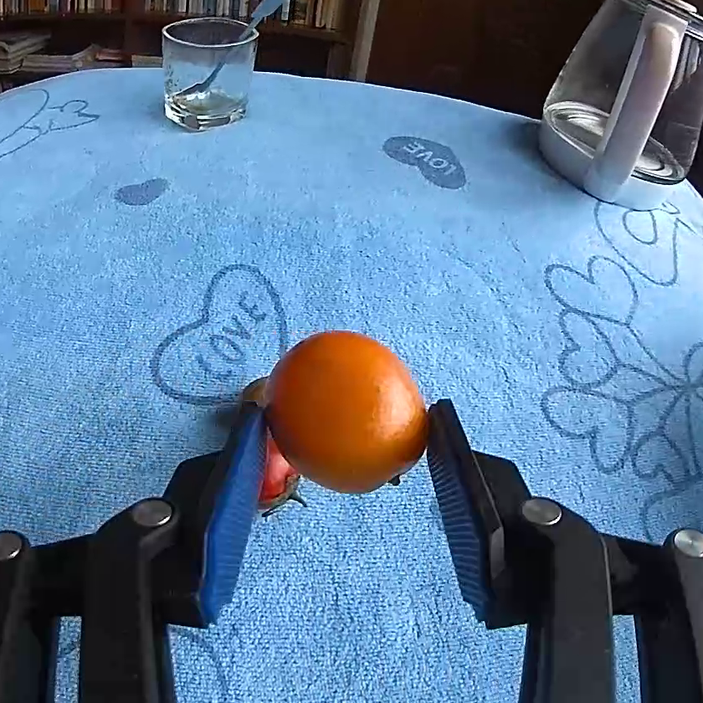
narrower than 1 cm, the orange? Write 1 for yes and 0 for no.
0
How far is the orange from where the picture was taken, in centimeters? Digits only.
10.9
